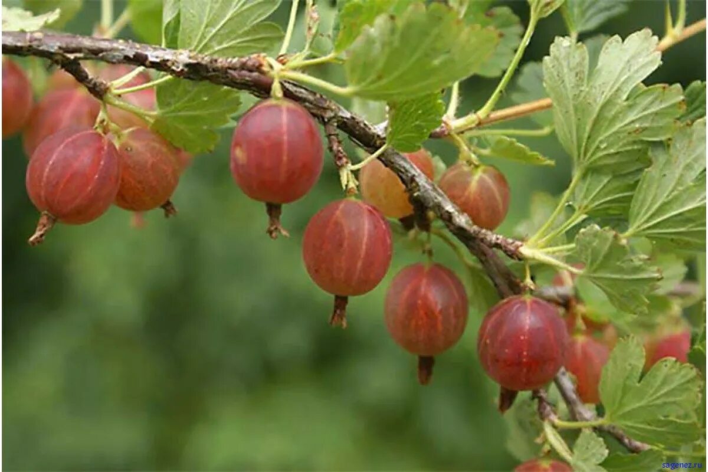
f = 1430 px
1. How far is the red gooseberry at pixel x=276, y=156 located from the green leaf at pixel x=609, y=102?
Estimated: 7.0cm.
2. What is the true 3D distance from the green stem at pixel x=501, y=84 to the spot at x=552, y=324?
Best guess: 4.9cm.
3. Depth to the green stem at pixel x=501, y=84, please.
28.3cm.
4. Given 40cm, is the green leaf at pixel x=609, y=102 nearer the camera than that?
Yes.
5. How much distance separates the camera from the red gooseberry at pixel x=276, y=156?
Around 25.3cm.
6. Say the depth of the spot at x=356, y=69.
24.6cm, roughly.
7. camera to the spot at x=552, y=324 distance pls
Approximately 28.3cm.
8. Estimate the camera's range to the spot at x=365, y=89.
The camera is 24.9cm from the spot at x=365, y=89.
